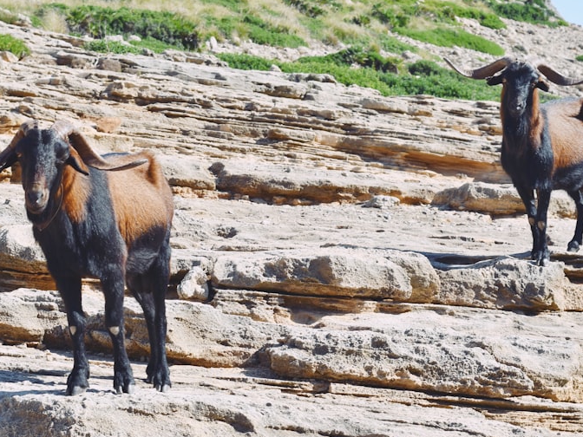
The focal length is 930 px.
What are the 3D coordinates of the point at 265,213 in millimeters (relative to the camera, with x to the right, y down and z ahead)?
(-345, -64, 12456)

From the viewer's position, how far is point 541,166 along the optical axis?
10.0 metres

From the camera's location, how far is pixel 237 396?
22.9ft

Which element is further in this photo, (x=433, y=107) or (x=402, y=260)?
(x=433, y=107)

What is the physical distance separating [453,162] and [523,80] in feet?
18.9

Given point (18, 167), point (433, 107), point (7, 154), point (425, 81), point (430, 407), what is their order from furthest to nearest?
point (425, 81) > point (433, 107) > point (18, 167) > point (430, 407) > point (7, 154)

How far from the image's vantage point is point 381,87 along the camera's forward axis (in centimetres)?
2322

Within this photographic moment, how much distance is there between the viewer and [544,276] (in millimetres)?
8971

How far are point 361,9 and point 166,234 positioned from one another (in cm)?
3836

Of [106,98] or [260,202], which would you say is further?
[106,98]

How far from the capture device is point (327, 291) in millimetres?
8735

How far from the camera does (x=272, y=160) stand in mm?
14861

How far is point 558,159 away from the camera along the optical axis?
10.4 meters

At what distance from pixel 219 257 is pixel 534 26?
46768 millimetres

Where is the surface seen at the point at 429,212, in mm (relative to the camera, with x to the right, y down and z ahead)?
(1894, -77, 12929)

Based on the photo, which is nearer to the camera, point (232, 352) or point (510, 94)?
point (232, 352)

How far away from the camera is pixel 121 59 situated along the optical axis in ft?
60.0

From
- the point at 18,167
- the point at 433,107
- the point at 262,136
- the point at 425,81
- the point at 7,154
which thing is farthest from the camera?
the point at 425,81

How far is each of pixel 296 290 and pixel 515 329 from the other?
2.01 metres

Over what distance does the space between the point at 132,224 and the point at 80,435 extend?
168 centimetres

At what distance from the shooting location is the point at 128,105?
15.6 m

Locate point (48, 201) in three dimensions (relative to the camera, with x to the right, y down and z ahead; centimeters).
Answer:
(-164, -11, 614)

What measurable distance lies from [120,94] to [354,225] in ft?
19.0
